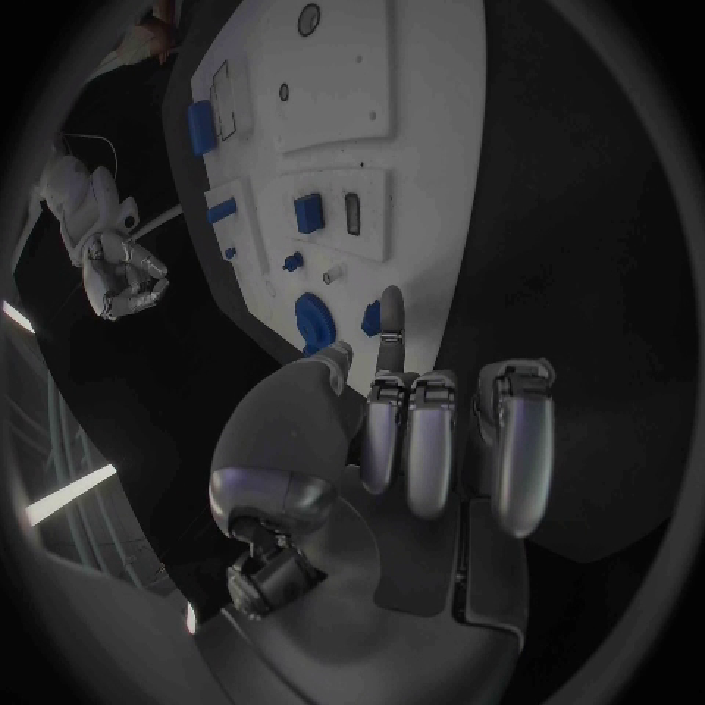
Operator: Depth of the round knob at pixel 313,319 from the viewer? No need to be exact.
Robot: ~22 centimeters
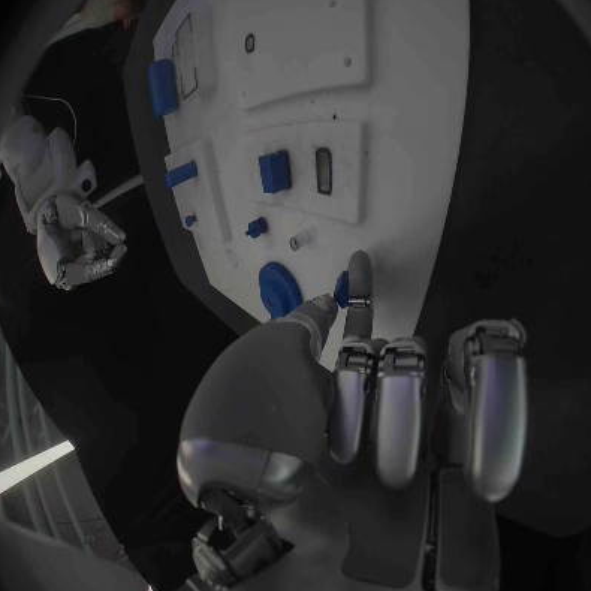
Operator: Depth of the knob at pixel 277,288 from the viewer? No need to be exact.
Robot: ~21 centimeters
